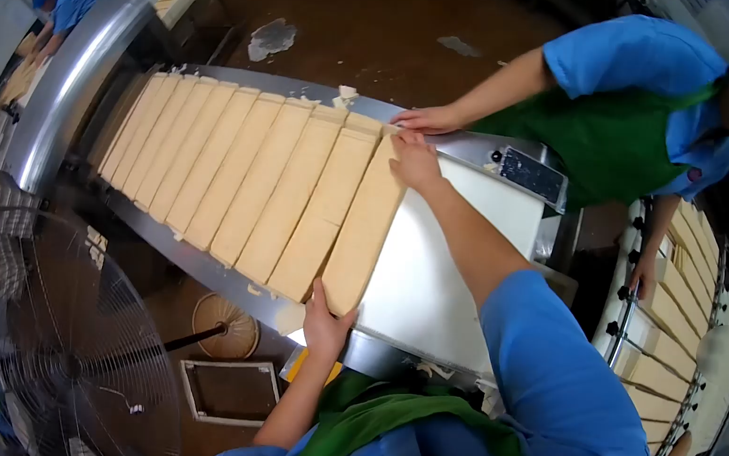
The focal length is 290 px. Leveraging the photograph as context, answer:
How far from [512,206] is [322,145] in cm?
42.8

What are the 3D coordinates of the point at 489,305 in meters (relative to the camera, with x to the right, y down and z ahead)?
(0.136, 0.084, 0.288)

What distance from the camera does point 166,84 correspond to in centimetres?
66.8

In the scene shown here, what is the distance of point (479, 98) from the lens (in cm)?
48.4

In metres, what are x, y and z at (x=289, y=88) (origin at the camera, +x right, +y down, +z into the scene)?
(-0.191, -0.359, 0.667)

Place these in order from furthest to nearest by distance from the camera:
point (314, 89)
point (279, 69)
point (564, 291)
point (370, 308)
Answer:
point (279, 69), point (564, 291), point (314, 89), point (370, 308)

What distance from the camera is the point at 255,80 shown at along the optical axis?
2.302ft

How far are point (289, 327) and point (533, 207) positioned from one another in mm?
574

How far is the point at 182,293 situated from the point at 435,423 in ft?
5.049

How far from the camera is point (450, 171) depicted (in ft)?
2.064

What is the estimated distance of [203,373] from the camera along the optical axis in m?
1.382

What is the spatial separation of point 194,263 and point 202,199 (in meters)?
0.152

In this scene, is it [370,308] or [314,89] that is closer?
[370,308]

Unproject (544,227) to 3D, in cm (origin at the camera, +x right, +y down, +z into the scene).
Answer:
(107.4, 0.3, 149.6)

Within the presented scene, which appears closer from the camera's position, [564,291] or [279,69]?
[564,291]

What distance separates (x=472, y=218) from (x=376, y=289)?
259mm

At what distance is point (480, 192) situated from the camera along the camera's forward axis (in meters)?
0.608

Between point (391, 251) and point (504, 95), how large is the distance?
1.257ft

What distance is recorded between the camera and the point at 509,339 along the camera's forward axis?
0.235 metres

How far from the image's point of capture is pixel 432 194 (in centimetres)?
44.0

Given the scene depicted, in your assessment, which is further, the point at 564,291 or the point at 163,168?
the point at 564,291

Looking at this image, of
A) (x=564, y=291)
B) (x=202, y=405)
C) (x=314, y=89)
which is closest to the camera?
(x=314, y=89)

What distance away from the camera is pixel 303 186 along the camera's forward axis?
1.826 feet
